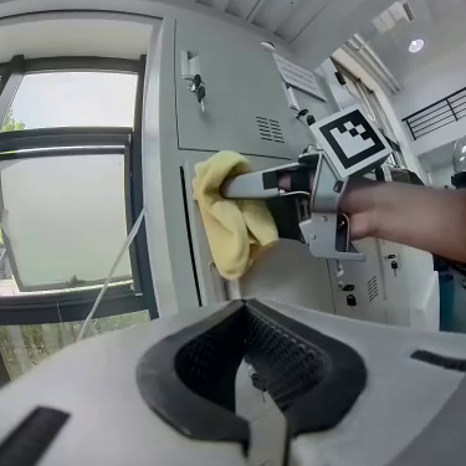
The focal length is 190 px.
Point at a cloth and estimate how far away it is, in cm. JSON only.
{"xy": [233, 214], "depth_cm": 23.0}
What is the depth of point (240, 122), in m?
0.37
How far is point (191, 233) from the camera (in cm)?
25.6
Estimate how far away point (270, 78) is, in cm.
46.7
